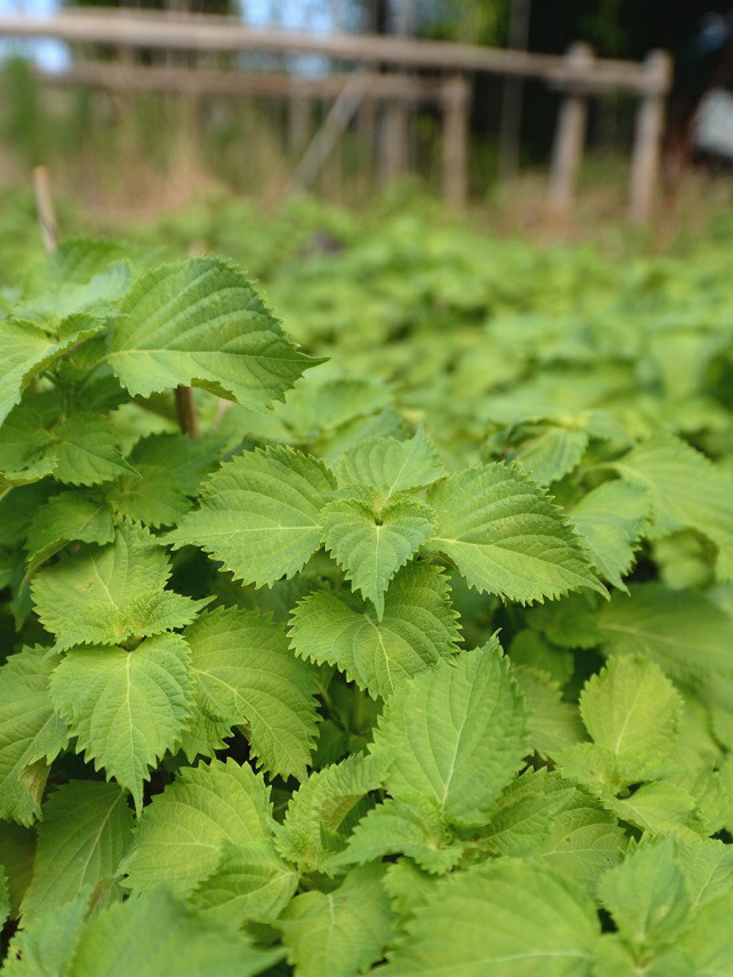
What distance separates the broad green leaf at (x=163, y=943) from the camera, in m?
Around 0.639 m.

Could you tell me the width of the bamboo stake at (x=45, y=209), in m?
Around 0.013 m.

